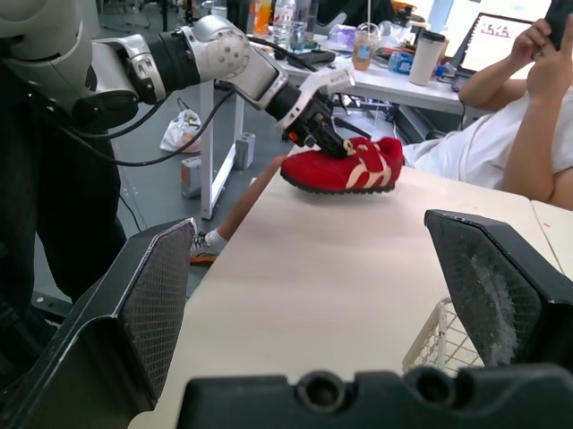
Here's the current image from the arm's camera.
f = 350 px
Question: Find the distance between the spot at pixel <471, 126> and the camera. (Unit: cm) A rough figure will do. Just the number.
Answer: 95

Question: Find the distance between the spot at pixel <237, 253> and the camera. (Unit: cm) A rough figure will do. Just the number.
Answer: 38

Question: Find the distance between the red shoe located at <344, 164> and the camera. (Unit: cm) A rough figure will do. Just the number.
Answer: 44

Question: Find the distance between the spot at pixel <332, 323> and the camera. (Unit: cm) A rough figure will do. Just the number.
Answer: 32

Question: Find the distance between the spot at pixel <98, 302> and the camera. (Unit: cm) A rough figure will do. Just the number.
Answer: 6

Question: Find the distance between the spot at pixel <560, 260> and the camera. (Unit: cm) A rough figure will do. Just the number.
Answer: 45

